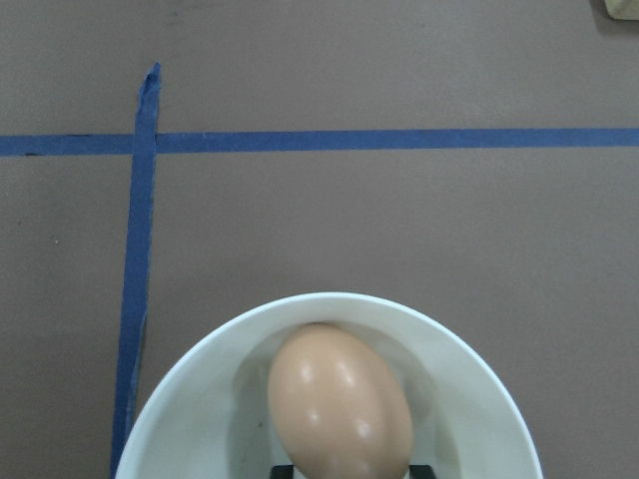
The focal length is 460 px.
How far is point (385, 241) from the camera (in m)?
0.203
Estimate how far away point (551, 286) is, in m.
0.202
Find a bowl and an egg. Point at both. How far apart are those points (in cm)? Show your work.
Bowl: at (203, 426), depth ~ 15.8 cm
Egg: at (337, 406), depth ~ 13.9 cm
Difference across the image ~ 4.7 cm
Depth difference = 15.8 - 13.9 = 1.9 cm
Distance = sqrt(difference across the image**2 + depth difference**2) = sqrt(4.7**2 + 1.9**2) = 5.1 cm
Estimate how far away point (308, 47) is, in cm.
22.9
